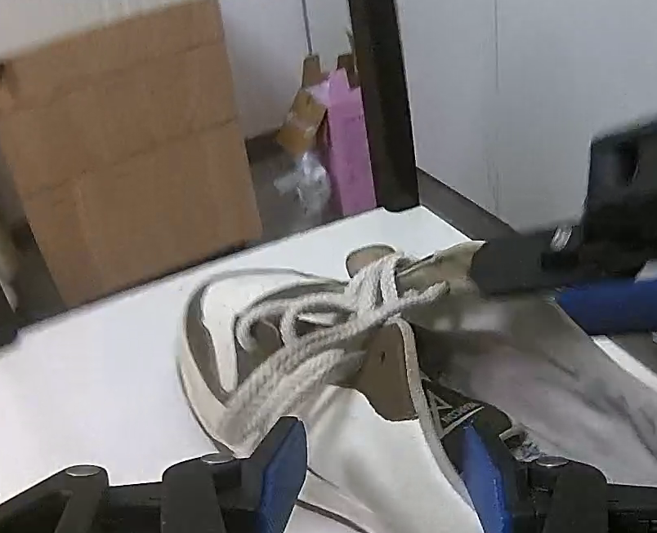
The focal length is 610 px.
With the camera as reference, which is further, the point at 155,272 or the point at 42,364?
the point at 155,272

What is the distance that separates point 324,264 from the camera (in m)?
0.410

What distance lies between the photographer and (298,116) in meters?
1.207

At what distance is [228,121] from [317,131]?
0.687 feet

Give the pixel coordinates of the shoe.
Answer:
[392,428]

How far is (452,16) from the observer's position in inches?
35.98

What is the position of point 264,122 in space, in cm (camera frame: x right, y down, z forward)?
(-16.6, -36.6, 152.7)

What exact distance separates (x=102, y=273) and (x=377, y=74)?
78.2 cm

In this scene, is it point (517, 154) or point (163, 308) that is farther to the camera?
point (517, 154)

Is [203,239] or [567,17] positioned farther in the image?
[203,239]

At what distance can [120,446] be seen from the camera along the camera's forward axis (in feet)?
0.971

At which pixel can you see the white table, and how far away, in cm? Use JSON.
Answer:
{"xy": [82, 388], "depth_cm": 34.3}

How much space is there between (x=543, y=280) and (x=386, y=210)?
0.310 m

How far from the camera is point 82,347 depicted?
1.234 feet

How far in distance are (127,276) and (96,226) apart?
0.115 metres

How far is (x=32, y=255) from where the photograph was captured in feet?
3.652

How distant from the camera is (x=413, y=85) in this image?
1111mm

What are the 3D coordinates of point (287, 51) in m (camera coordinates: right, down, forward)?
(-0.109, -0.537, 1.464)

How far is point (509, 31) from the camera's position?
80.5cm
